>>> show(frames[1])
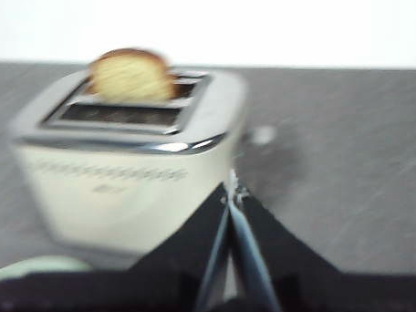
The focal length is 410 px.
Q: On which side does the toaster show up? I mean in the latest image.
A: Left
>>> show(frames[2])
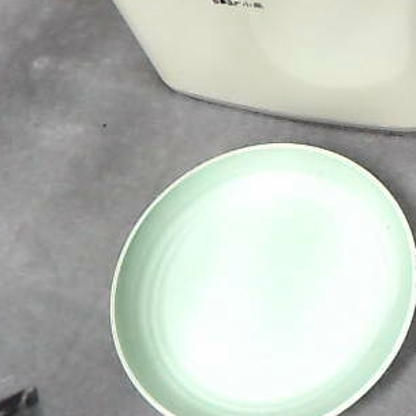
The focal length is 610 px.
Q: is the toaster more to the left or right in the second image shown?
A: Right
